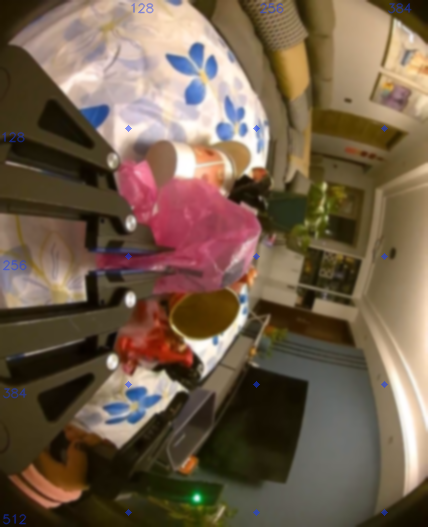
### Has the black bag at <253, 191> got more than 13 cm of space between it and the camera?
Yep.

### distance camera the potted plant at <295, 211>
69.6 cm.

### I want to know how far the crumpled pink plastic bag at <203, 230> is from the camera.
11.7 cm.

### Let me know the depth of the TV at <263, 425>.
142.6 cm.

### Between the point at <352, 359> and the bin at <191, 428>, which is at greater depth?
The point at <352, 359>.

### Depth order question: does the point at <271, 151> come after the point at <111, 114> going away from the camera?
Yep.

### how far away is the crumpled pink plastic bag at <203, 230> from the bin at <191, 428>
67.5 cm.

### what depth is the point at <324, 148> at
326.3 cm.

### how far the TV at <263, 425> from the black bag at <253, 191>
209.5 cm.

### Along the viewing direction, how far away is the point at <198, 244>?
11.5 cm.

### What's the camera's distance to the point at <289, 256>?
489.4 cm.

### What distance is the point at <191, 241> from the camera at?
11.6 cm.

